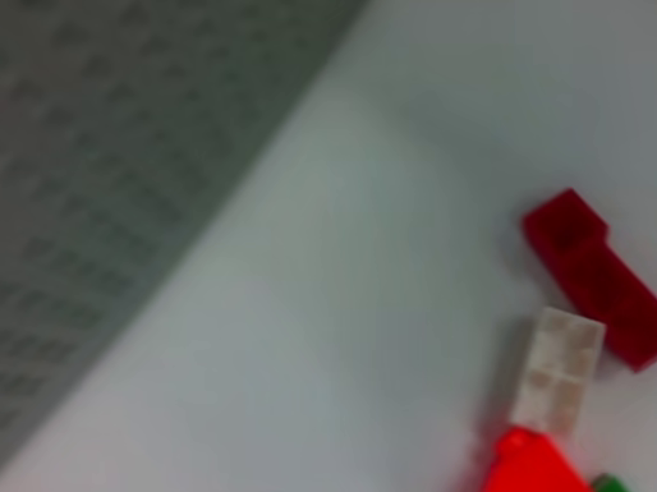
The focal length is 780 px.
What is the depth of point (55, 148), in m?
0.126
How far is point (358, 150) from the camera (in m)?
0.224
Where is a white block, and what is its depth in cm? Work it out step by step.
Position in the image: (566, 340)
Edges: (538, 431), (575, 316)
Apparent span = √((575 − 538)² + (431 − 316)²) = 121 px
Physical span ≈ 3.2 cm
Distance = focal length × physical span ÷ apparent span = 780 × 3.2 ÷ 121 = 20.6 cm
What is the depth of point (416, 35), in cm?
22.7
